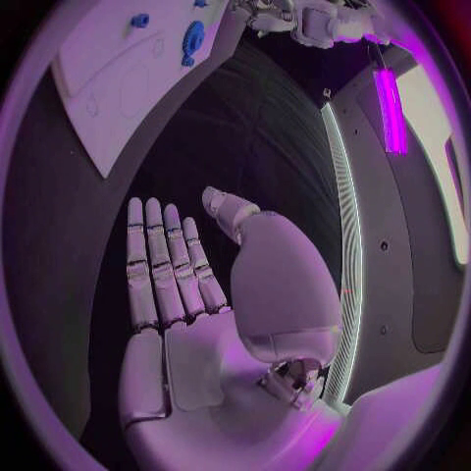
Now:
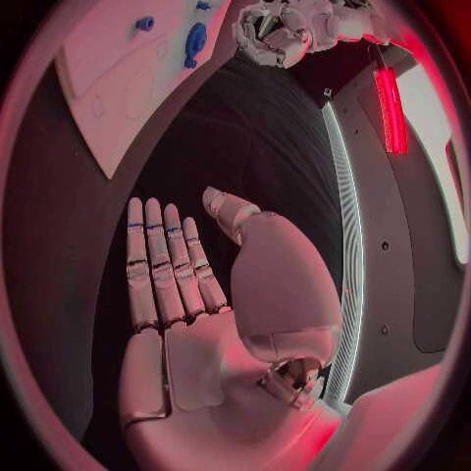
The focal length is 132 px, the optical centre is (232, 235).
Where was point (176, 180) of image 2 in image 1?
[173, 179]
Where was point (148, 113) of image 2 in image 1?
[145, 111]
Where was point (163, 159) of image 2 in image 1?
[160, 158]
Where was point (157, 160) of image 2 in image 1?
[154, 159]
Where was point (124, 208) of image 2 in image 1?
[121, 207]
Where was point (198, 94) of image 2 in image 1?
[197, 93]
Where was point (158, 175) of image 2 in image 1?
[155, 174]
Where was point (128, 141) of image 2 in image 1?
[124, 139]
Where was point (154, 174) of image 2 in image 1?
[151, 173]
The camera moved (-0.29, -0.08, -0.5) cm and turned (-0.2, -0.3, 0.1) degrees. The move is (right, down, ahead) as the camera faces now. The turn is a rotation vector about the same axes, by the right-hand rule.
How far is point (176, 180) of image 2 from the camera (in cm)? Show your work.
Match in image 1: (173, 179)
Lens distortion: too large to triangulate
Depth by eye ≈ 25.4 cm
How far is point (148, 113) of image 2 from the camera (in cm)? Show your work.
Match in image 1: (145, 111)
Lens distortion: too large to triangulate
Depth by eye ≈ 15.4 cm
